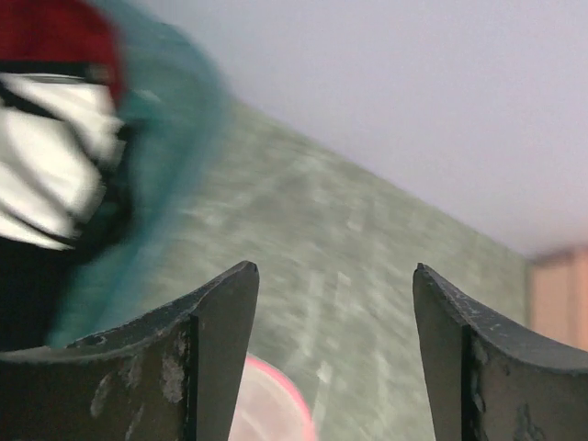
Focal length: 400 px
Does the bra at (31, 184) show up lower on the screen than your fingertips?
no
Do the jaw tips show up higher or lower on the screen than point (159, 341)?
higher
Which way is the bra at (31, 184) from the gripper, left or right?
left
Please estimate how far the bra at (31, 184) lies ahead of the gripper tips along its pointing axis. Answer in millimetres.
approximately 130 mm
